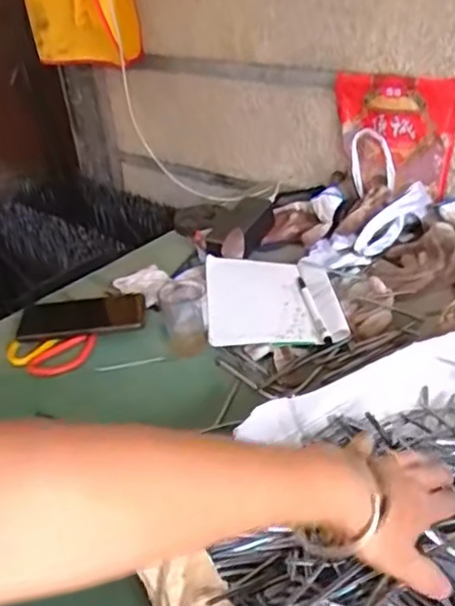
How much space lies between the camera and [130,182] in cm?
154.4

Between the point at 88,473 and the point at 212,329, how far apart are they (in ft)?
1.665

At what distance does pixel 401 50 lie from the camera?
0.959m

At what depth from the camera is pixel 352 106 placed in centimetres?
104.9

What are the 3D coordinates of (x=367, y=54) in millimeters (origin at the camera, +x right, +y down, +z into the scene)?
(229, -406, 1008)

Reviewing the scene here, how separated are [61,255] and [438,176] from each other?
79.0 centimetres

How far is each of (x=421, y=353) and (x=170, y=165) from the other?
3.043ft

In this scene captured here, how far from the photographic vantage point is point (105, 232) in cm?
143.3

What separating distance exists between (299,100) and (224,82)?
180mm

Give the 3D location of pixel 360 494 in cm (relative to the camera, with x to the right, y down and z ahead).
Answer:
(7.5, 10.8, 34.8)

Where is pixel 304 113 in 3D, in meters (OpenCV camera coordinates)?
(0.143, -0.351, 1.150)

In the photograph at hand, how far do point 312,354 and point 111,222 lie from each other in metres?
0.820

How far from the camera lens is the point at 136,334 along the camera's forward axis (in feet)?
2.667

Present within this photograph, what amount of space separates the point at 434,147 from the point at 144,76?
0.675 meters

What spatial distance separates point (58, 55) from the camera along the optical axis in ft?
4.331

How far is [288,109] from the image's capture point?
1.171m

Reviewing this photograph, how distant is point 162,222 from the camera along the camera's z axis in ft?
4.573

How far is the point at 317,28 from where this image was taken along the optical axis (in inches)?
42.04

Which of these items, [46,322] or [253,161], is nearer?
[46,322]

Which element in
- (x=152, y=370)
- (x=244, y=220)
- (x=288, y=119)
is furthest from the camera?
(x=288, y=119)

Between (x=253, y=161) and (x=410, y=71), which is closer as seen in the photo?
(x=410, y=71)

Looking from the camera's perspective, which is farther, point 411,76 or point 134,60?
point 134,60

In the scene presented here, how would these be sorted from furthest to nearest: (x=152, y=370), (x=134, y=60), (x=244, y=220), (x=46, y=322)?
(x=134, y=60), (x=244, y=220), (x=46, y=322), (x=152, y=370)
